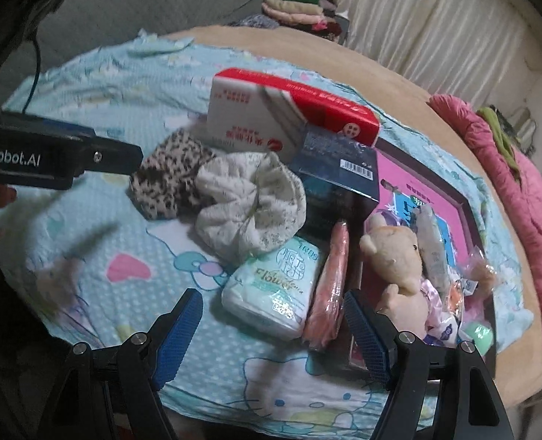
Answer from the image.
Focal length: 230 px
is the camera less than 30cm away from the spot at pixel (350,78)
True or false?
False.

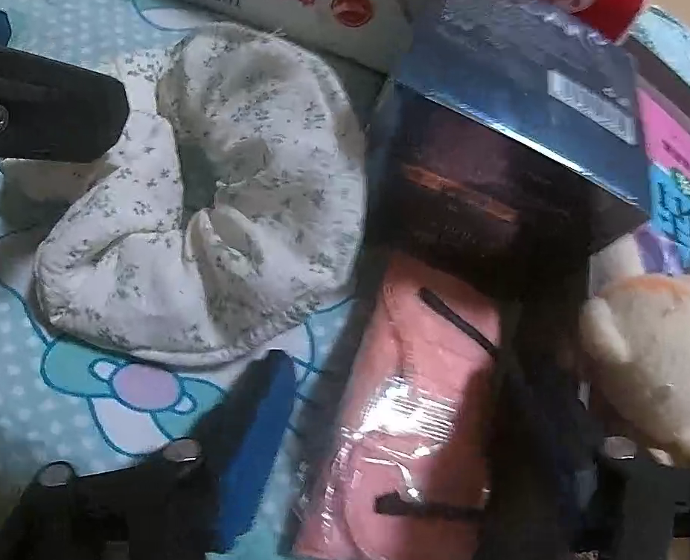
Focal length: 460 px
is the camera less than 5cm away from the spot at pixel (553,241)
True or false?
False.

